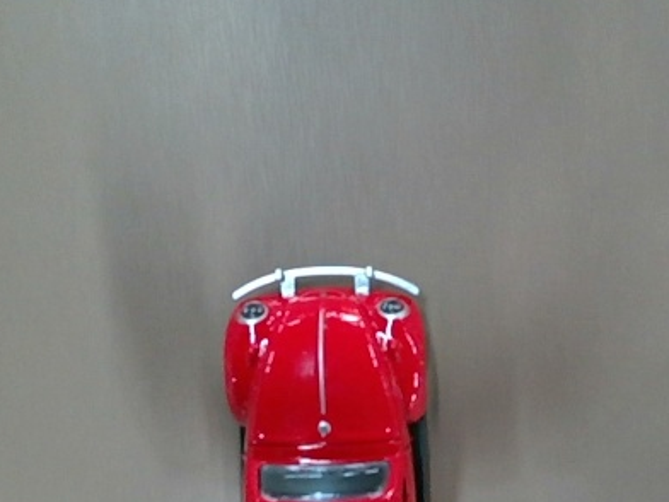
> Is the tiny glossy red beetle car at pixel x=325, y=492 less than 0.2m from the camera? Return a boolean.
true
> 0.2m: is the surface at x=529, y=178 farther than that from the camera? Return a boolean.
false
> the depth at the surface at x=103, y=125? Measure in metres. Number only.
0.158
